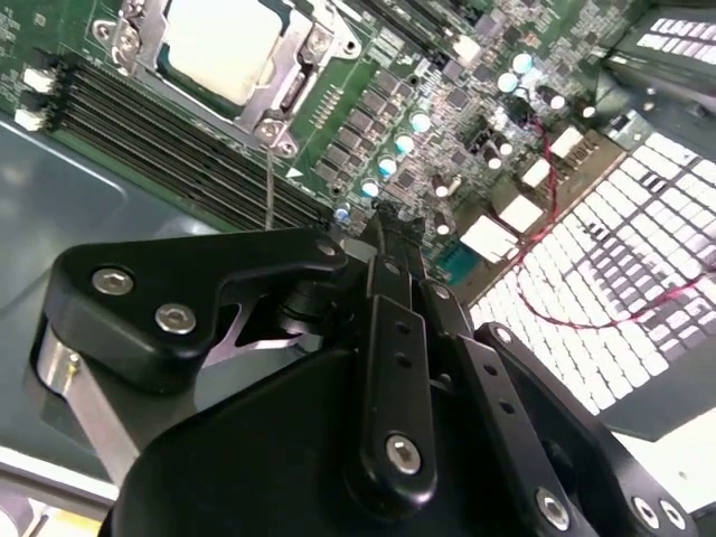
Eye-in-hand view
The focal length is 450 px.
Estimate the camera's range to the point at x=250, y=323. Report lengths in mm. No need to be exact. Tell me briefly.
Close to 106 mm.

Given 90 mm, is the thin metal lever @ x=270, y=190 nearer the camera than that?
Nope.

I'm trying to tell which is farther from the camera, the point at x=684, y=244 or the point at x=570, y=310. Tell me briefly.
the point at x=570, y=310

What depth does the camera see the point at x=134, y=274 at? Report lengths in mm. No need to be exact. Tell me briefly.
76 mm or so.

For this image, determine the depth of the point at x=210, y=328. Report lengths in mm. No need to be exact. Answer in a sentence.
I'd say 74 mm.

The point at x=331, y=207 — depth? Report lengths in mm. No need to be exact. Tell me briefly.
237 mm from the camera.

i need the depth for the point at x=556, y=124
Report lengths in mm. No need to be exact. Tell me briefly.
205 mm or so.

